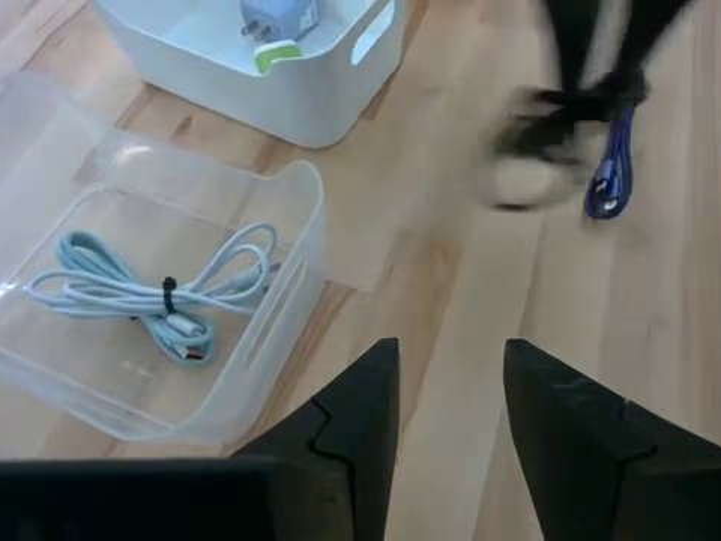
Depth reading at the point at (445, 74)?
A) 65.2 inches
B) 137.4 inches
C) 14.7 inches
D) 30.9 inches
C
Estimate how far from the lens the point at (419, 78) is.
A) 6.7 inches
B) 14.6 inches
B
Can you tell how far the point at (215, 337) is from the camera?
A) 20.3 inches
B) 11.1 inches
B
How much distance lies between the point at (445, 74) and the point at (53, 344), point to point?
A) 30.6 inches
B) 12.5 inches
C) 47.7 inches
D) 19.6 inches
B
